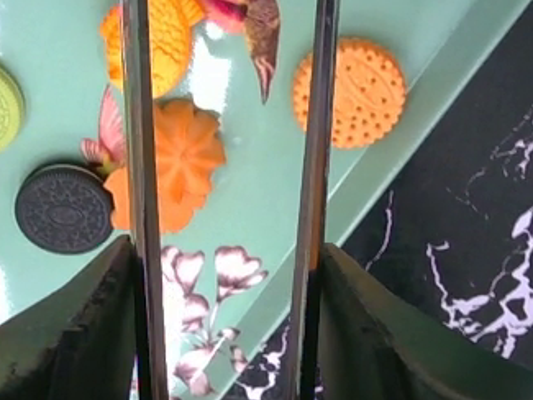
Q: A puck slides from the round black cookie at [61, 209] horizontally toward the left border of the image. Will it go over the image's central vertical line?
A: no
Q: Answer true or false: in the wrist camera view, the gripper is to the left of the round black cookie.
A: false
